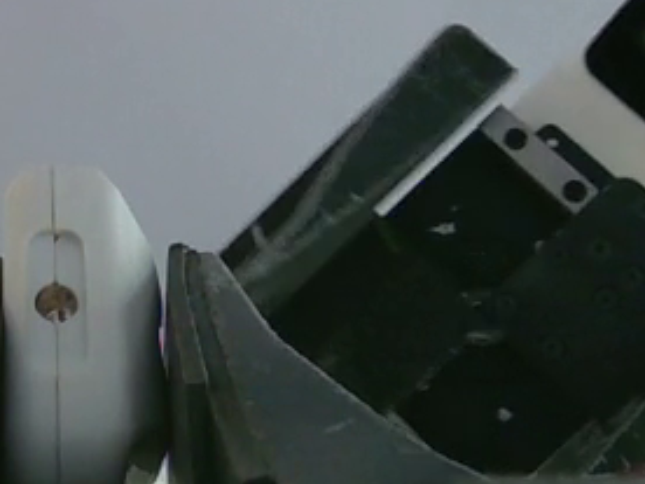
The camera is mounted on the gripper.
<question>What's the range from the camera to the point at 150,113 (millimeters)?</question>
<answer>Around 791 mm.</answer>
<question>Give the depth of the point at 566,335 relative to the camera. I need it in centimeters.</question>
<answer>Around 26.3 cm.</answer>
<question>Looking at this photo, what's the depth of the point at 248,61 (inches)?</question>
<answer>Around 31.3 in.</answer>
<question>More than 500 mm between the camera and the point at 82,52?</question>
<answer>Yep.</answer>
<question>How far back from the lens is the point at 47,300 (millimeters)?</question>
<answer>Around 118 mm.</answer>
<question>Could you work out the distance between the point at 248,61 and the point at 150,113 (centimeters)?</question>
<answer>Around 8.8 cm.</answer>
